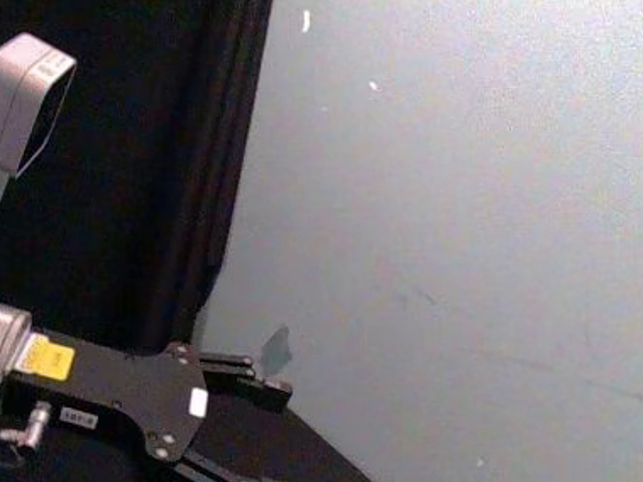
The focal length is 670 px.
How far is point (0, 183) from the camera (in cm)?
27.2
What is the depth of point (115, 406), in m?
0.320
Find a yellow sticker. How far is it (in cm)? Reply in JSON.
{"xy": [48, 361], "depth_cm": 32.9}
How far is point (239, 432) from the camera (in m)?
0.671
